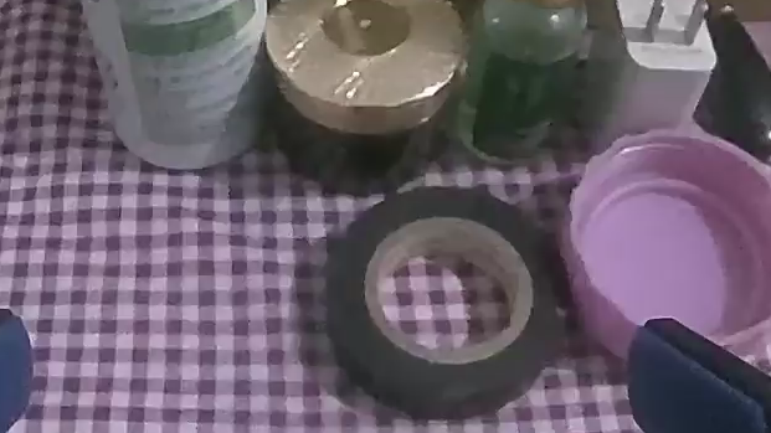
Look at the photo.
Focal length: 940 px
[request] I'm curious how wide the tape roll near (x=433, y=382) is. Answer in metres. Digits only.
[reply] 0.062
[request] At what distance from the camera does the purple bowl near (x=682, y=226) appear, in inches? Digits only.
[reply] 10.4
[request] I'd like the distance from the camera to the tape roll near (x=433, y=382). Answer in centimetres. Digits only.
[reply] 22.3
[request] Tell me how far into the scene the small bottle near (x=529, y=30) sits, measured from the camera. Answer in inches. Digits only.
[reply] 9.6
